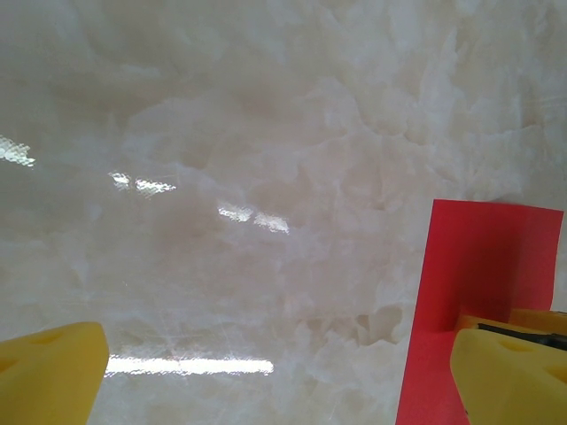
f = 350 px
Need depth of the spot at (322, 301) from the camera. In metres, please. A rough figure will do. 0.19 metres
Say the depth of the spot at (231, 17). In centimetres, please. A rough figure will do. 14 centimetres
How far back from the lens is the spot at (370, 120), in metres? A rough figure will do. 0.19 metres
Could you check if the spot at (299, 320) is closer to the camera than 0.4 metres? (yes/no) yes
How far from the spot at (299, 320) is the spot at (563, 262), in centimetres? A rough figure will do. 30 centimetres
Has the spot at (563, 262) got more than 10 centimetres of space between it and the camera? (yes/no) yes
